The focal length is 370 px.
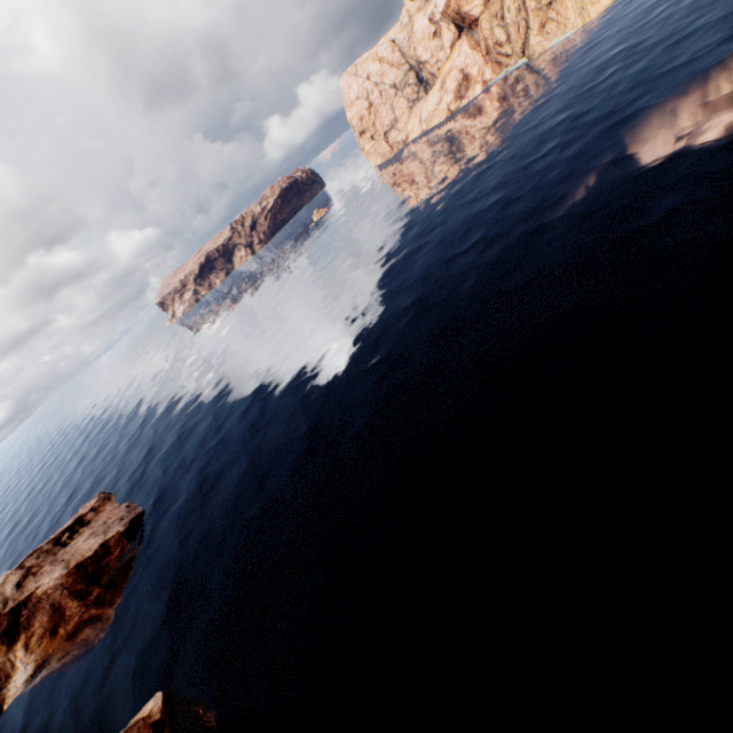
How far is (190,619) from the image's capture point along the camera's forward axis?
102 feet

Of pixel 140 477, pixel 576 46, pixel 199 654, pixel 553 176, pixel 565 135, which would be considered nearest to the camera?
pixel 199 654

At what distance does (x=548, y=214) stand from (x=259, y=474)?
4250 centimetres

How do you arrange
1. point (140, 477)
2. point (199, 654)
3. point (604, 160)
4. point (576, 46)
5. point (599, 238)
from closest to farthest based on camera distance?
point (199, 654)
point (599, 238)
point (604, 160)
point (140, 477)
point (576, 46)

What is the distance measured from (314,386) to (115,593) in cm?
3185

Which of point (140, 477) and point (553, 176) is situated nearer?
point (553, 176)

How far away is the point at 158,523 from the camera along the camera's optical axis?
151 feet

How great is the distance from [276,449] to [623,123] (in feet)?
185

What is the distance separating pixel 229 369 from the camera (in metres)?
71.4

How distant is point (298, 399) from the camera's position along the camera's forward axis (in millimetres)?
46094

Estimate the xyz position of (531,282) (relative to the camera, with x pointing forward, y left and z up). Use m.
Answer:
(34.09, -15.40, 7.83)

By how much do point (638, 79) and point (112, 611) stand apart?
91506 mm

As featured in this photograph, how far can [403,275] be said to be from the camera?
2062 inches

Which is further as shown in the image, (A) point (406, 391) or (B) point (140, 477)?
(B) point (140, 477)

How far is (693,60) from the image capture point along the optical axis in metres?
44.2

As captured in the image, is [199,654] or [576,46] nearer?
[199,654]

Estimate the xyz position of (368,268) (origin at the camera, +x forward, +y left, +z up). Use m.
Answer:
(63.06, -0.30, 16.85)

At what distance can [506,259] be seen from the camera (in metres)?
39.2

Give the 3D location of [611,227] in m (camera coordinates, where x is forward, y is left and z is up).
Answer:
(32.69, -21.81, 12.41)

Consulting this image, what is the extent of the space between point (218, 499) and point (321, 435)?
14.9 m

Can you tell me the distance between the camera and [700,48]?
45094mm

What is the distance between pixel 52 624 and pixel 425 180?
92.2m

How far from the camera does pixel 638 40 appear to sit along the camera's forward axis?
59281mm
